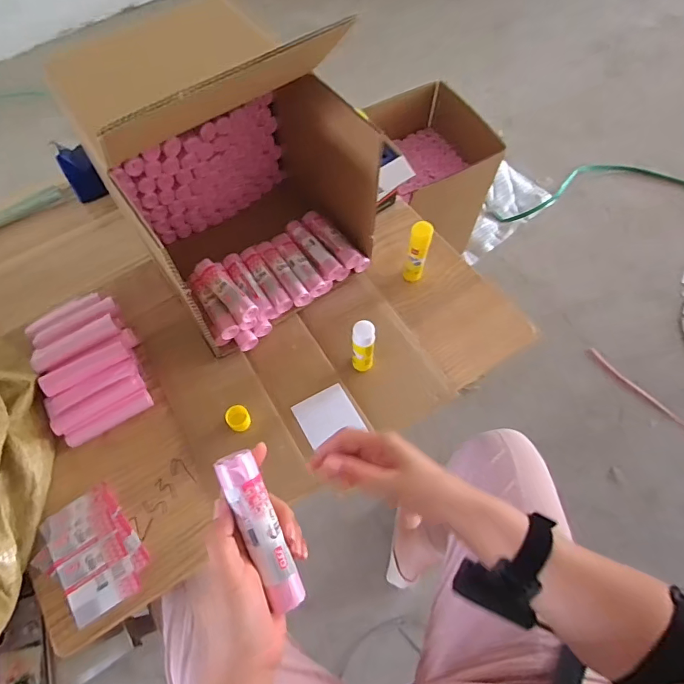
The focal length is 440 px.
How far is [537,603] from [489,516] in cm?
8.6

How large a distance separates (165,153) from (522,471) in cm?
67.1

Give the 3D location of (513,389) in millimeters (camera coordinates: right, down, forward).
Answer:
(421, 119, 1124)

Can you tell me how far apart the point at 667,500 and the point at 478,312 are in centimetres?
73.4

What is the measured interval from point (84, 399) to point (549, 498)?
654 millimetres

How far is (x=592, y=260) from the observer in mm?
1507

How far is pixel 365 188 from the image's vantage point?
61.8cm

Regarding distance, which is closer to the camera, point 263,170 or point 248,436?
point 248,436

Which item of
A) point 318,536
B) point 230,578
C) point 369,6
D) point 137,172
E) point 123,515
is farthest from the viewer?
point 369,6

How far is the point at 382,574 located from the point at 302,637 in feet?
0.708

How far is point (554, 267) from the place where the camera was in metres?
1.495

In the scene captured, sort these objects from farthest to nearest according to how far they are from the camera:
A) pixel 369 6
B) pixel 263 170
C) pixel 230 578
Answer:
pixel 369 6
pixel 263 170
pixel 230 578

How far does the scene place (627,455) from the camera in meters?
1.104

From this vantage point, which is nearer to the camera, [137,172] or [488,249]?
[137,172]

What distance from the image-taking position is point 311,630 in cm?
89.9

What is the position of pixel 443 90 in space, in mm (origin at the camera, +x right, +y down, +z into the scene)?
(262, -658, 1200)

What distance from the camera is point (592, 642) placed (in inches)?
14.00

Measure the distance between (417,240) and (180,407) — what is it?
17.05 inches

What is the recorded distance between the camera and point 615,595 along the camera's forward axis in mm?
357

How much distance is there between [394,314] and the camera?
2.367 ft

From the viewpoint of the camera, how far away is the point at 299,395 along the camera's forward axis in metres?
0.650

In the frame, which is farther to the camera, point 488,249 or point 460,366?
point 488,249

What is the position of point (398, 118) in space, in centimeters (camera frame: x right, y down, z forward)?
(15.7, -63.4, 129.1)
